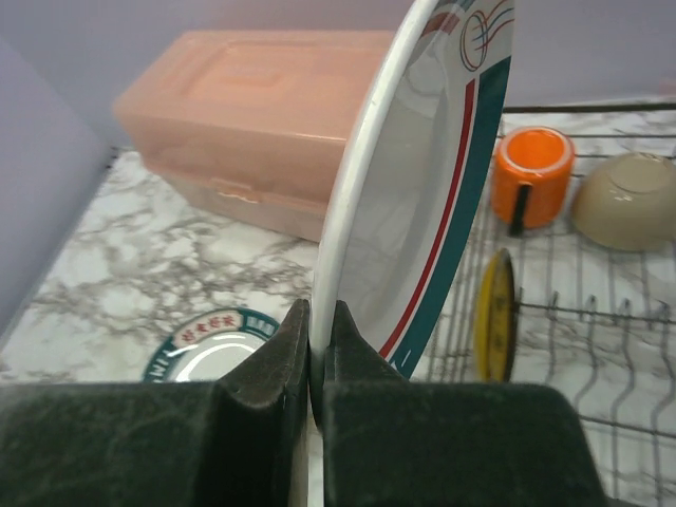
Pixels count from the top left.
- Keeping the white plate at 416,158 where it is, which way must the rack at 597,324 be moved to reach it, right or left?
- left
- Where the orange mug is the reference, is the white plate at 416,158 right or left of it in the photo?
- left
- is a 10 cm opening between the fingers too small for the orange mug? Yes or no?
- no
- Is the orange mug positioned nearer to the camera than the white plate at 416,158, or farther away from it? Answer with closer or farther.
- farther
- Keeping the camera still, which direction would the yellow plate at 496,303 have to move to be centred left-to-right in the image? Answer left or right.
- left
